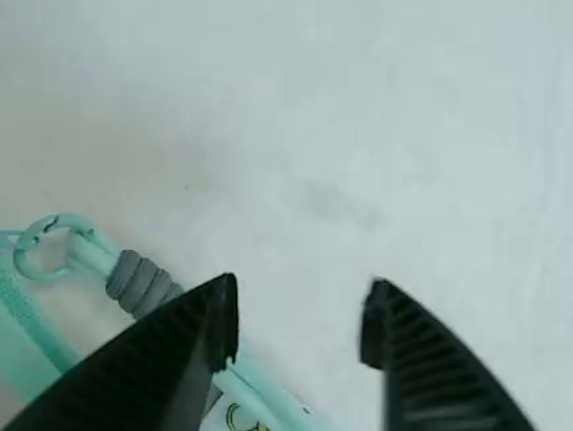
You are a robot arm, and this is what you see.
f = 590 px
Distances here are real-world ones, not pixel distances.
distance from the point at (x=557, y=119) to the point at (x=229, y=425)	155 mm
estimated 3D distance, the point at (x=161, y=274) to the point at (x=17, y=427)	103 mm
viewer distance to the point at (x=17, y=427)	85 mm
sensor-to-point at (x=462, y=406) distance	91 mm
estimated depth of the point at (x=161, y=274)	188 mm
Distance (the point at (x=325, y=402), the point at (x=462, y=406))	117 mm
